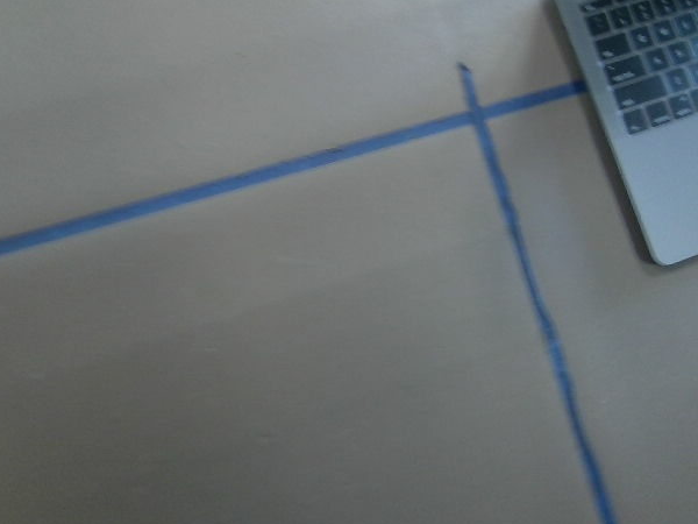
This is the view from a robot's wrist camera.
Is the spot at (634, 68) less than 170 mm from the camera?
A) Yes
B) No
B)
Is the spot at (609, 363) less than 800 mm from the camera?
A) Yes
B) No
A)
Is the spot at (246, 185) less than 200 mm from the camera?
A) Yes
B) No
B)
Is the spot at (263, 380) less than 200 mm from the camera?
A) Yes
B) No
B)
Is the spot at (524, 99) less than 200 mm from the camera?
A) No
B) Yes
A)
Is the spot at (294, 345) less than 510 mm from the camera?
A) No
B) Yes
B)
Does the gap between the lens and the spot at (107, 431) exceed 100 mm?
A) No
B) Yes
B)
